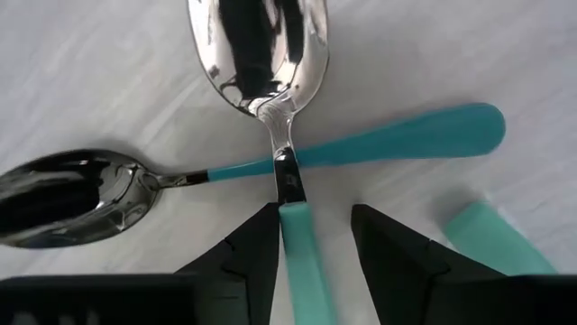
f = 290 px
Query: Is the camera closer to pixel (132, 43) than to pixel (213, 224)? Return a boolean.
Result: true
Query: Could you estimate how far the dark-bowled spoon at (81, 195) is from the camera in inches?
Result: 4.1
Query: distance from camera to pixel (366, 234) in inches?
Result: 3.7
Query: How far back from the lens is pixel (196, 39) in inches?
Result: 3.6
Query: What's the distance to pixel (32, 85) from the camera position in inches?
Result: 4.0
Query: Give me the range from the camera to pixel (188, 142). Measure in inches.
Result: 4.2
